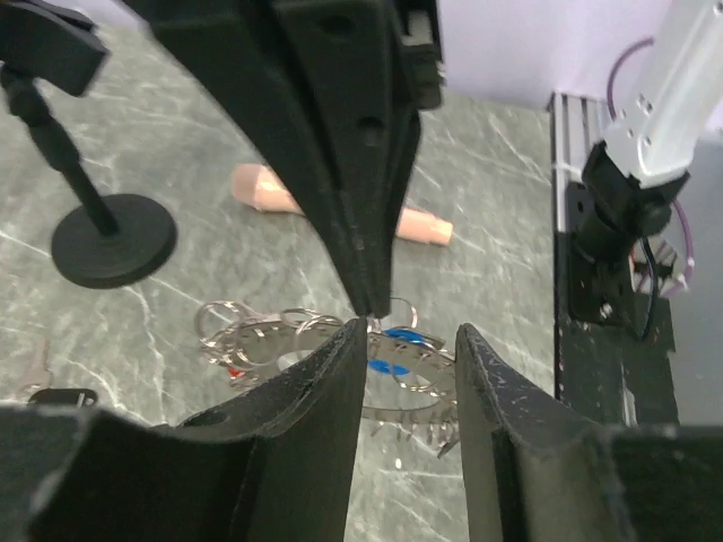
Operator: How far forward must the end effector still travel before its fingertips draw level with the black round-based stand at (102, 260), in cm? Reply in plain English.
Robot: 21.3 cm.
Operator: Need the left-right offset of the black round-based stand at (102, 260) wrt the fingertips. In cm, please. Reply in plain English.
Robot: Close to 30.5 cm to the left.
